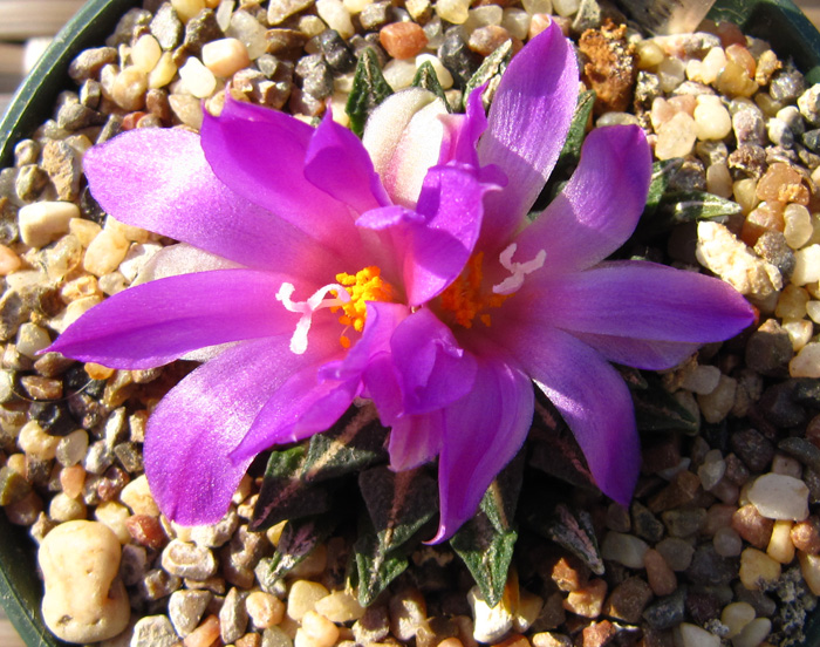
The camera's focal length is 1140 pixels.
How long is the white pebble at x=83, y=583 in reality? Measure in mm. Tell me briefly.
Answer: Approximately 12 millimetres.
the white pebble at x=83, y=583 how wide
Measure in mm. Tell me briefly.
Answer: 7 millimetres
I want to know how far the gray pebble at x=189, y=560 is from the camera. Measure in mm. Tell me briefly.
Answer: It's roughly 110 millimetres from the lens.
